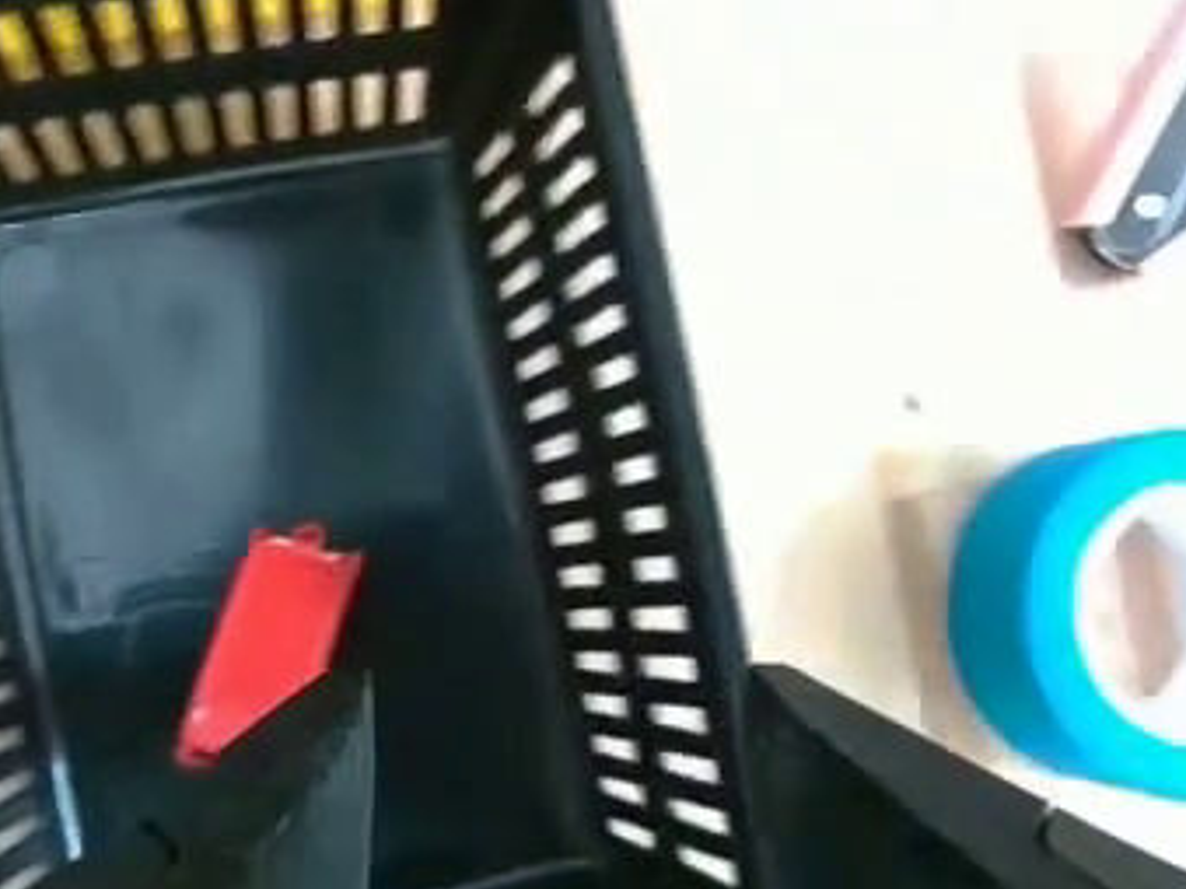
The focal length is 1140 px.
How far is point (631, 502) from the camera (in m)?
0.157
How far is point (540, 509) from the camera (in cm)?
18.7
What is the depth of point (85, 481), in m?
0.184
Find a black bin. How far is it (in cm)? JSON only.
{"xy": [183, 246], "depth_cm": 18.8}
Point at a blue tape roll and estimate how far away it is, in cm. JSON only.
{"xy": [1047, 512], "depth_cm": 18.3}
